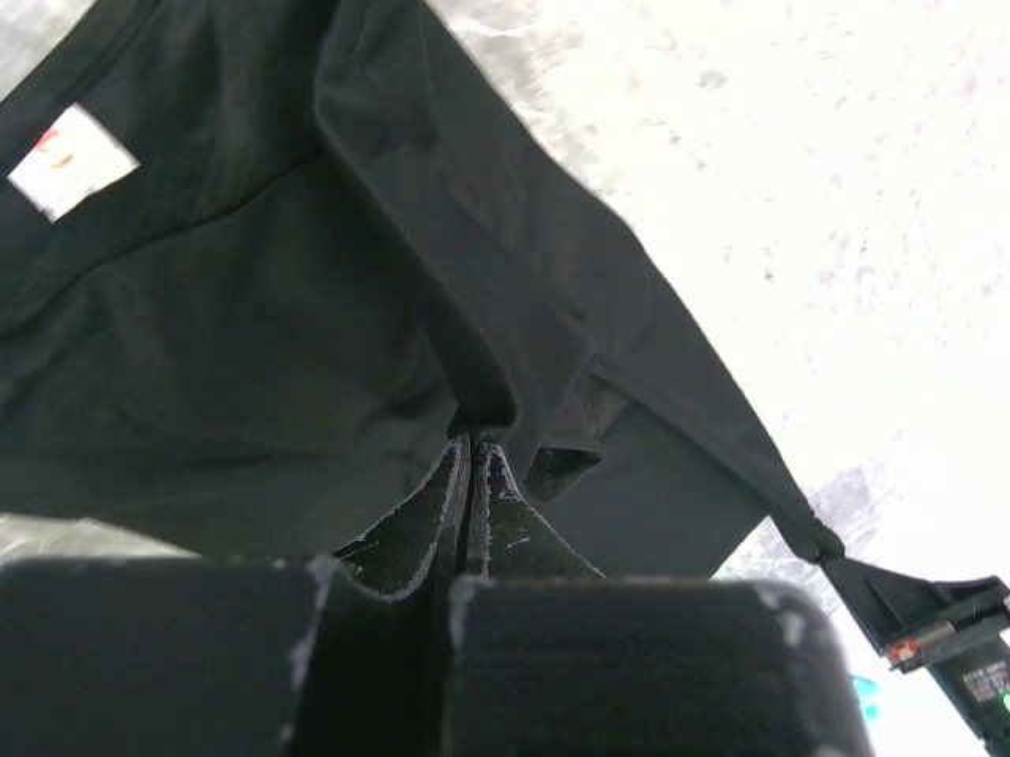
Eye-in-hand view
Need to know how long the white label seen at (79, 158) is before moving on. Use millimetres.
33 millimetres
Now determine: the black cloth or the white label seen at (79, 158), which is farther from the camera?
the black cloth
Not the pixel distance, the real one: how far is the black cloth seen at (341, 272) from the white label seen at (79, 158), in millimetres?
97 millimetres
